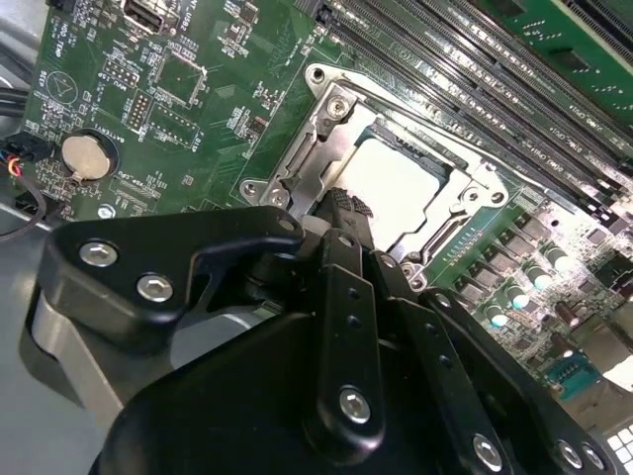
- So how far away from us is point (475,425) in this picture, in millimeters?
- 70 mm
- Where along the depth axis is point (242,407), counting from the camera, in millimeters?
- 61 mm
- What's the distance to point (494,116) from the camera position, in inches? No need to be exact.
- 6 in
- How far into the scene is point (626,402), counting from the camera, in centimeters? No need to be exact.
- 19 cm
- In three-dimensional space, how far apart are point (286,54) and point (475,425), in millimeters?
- 135 mm
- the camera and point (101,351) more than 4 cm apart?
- Yep
